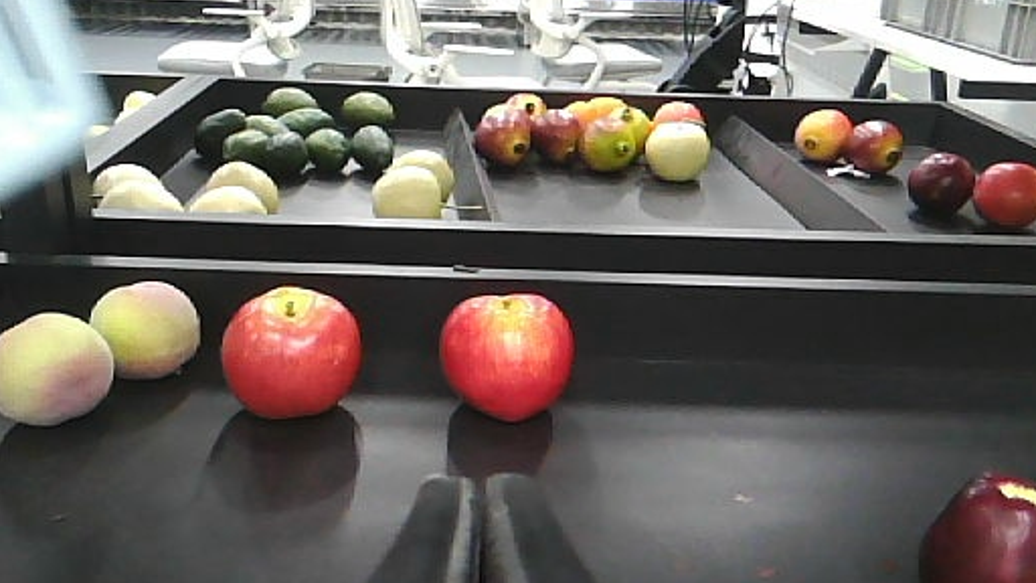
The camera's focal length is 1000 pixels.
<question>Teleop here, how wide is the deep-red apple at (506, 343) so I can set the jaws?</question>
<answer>9.7cm</answer>
